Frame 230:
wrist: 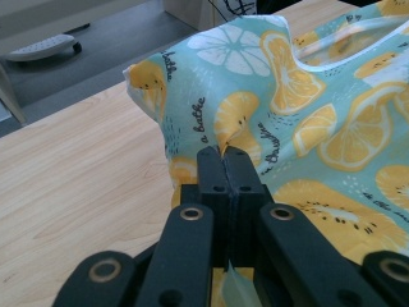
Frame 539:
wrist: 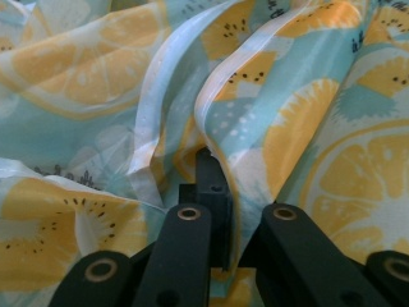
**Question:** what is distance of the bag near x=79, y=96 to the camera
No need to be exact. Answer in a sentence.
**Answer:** The camera is separated from the bag near x=79, y=96 by 5 inches.

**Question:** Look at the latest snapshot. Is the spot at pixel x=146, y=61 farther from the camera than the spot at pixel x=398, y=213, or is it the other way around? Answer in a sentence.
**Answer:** When the spot at pixel x=146, y=61 and the spot at pixel x=398, y=213 are compared by camera distance, the farther is the spot at pixel x=146, y=61.

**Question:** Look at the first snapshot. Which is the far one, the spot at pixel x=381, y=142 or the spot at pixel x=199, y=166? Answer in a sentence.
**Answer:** Comparing how far the spot at pixel x=381, y=142 and the spot at pixel x=199, y=166 are from the camera, the farther is the spot at pixel x=381, y=142.

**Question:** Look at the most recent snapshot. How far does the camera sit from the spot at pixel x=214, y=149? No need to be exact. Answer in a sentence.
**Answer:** Relative to the camera, the spot at pixel x=214, y=149 sits at a depth of 4 inches.

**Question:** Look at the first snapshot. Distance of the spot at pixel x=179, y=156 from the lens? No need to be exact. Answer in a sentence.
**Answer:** The camera sees the spot at pixel x=179, y=156 at a depth of 6 inches.

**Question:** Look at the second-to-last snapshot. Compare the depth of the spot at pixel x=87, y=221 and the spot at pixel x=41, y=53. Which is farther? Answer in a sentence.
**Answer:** Of the spot at pixel x=87, y=221 and the spot at pixel x=41, y=53, the one sitting further away is the spot at pixel x=41, y=53.

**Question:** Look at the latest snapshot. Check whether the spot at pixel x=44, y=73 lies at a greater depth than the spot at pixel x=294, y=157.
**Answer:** Yes.

